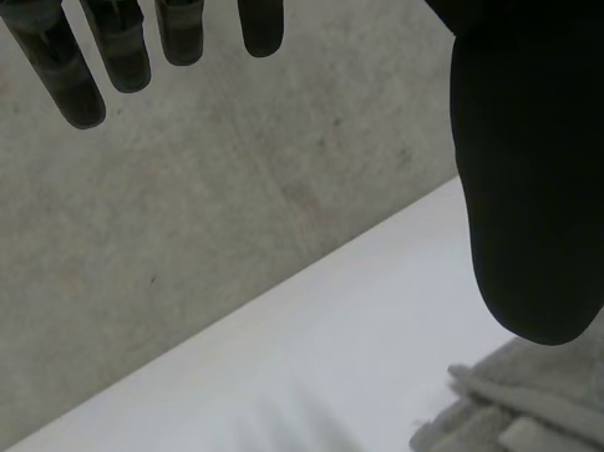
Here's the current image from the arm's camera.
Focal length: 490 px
Query: The spot at pixel (23, 133) — depth? Roughly is fine. Reply in plain English.
Result: In camera coordinates, the spot at pixel (23, 133) has a depth of 60 centimetres.
Query: Quick one: depth of the spot at pixel (425, 18)? Roughly is fine. Reply in plain English.
Result: From the lens, the spot at pixel (425, 18) is about 77 centimetres away.
Query: Which has the larger depth value, the spot at pixel (353, 117) or the spot at pixel (79, 208)? Reply in plain English.
Result: Between the spot at pixel (79, 208) and the spot at pixel (353, 117), the one that lies farther from the camera is the spot at pixel (353, 117).
Query: whether the spot at pixel (353, 14) is farther from the viewer than the spot at pixel (336, 412)
Yes or no?
Result: Yes.
